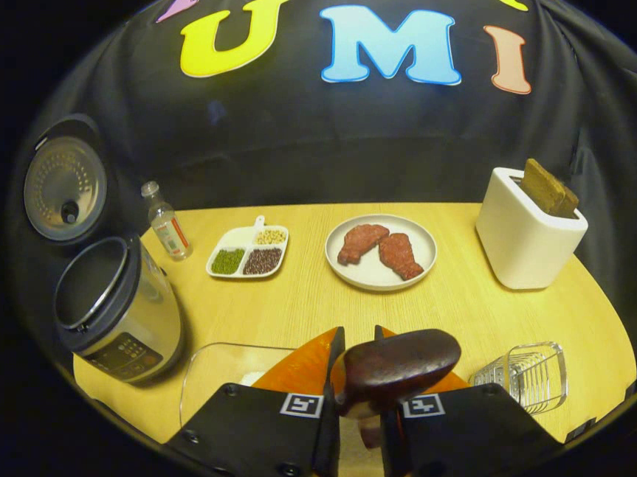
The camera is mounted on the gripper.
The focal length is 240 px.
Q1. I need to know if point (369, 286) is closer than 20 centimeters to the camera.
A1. no

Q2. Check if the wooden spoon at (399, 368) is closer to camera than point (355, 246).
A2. yes

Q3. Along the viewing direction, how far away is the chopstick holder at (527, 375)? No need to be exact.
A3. 16 centimeters

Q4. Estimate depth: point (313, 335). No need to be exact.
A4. 30 centimeters

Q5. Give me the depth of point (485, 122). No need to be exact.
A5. 45 centimeters

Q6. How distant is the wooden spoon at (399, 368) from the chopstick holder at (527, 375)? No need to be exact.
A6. 30 centimeters

